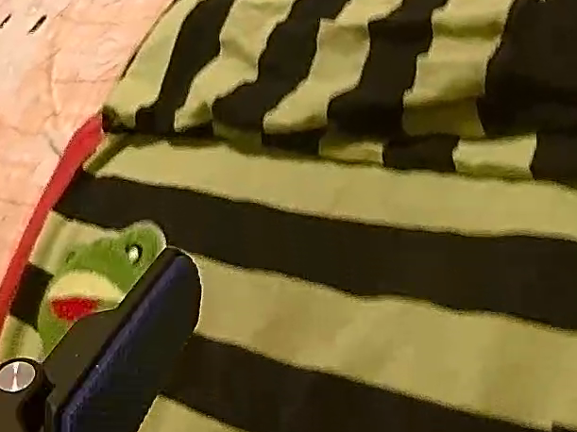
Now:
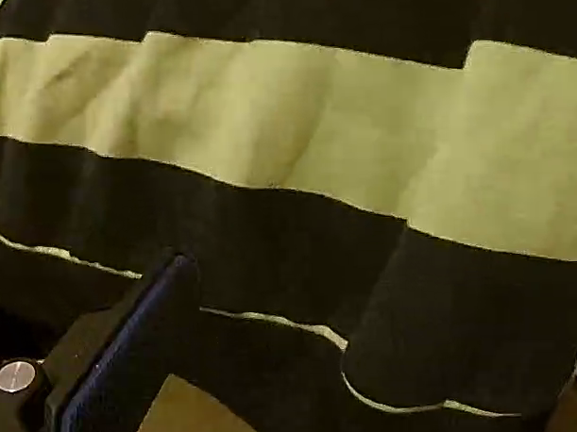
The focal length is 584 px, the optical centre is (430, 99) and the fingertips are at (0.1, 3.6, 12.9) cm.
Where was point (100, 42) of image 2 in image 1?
[229, 431]
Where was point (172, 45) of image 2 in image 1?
out of view
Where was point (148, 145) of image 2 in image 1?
out of view
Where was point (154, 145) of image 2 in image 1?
out of view
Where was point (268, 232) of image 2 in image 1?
out of view
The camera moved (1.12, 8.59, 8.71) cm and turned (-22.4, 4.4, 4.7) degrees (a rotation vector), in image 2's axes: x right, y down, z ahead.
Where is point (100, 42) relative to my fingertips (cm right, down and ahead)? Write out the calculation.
Same point in image 1: (229, 431)
Lens distortion: too large to triangulate
Estimated depth ≈ 18.2 cm
Right of the camera ≈ -11.7 cm
Down from the camera ≈ -2.0 cm
From the fingertips = (right, down, depth) - fingertips = (-11.7, -2.0, 18.2) - (0.1, 3.6, 12.9) = (-11.8, -5.6, 5.3) cm
Would the fingertips close on that exact spot? no
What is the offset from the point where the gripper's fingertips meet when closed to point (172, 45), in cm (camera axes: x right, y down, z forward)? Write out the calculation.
Same point in image 1: out of view, so can't triangulate
Estimated depth ≈ 16.9 cm
Right of the camera ≈ -8.0 cm
Down from the camera ≈ -1.7 cm
From the fingertips = (right, down, depth) - fingertips = (-8.0, -1.7, 16.9) - (0.1, 3.6, 12.9) = (-8.1, -5.3, 4.0) cm
Would the fingertips close on that exact spot? no
